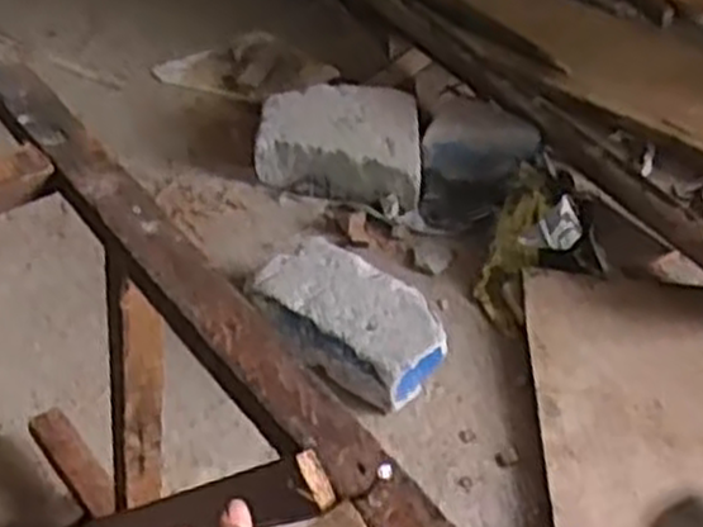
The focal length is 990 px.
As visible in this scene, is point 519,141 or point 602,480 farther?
point 519,141

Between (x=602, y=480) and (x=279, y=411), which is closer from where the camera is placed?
(x=279, y=411)

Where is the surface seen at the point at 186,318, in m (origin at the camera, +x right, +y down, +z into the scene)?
(-0.084, 0.028, 0.505)

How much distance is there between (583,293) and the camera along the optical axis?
105.5 cm

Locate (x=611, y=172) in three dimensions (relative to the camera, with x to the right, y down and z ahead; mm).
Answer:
(290, -101, 1104)

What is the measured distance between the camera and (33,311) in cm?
106.3

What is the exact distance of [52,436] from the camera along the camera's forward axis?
86.7 cm

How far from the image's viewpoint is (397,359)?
93.1cm

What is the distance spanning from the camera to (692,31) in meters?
1.434

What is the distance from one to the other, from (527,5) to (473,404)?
772 millimetres

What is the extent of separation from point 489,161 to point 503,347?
29.5cm

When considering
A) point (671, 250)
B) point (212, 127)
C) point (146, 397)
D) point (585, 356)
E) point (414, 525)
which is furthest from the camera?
point (212, 127)

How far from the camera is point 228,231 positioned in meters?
1.163

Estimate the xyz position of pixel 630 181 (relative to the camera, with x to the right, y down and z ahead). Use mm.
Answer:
(307, -90, 1088)

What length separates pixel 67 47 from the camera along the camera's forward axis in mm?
1412

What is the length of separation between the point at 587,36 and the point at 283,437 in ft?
3.743

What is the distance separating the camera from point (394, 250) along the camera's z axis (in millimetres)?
1141

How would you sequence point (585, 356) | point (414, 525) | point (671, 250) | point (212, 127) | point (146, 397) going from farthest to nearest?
point (212, 127) > point (671, 250) > point (585, 356) > point (146, 397) > point (414, 525)

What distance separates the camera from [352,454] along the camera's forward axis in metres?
0.455

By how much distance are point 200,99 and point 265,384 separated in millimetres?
916

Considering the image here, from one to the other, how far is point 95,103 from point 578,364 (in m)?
0.710

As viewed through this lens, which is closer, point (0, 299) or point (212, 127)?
point (0, 299)

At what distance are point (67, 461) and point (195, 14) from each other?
855mm
